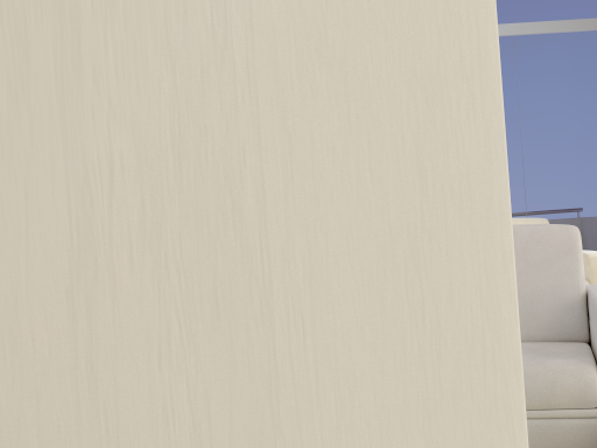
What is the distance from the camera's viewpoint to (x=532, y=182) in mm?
11046

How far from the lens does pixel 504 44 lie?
1102cm

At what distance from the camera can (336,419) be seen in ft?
2.20

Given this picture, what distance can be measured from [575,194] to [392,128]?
10.8 metres

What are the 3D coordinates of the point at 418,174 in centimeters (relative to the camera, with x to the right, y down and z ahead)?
(8, -3, 68)

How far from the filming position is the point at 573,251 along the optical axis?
4310 mm

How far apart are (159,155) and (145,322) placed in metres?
0.11

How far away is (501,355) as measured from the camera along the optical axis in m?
0.68

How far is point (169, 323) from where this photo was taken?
0.66 m

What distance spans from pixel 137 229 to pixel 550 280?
380cm

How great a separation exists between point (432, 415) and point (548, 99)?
10795 mm

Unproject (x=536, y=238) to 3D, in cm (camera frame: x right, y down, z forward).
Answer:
(98, 6, 436)

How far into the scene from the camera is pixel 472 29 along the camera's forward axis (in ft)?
2.24

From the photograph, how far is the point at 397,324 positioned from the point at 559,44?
1093cm

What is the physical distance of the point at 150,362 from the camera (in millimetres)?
655

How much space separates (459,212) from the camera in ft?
2.23

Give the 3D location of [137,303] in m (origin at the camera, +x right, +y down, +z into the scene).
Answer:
(-0.10, 0.05, 0.65)

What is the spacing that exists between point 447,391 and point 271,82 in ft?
0.75
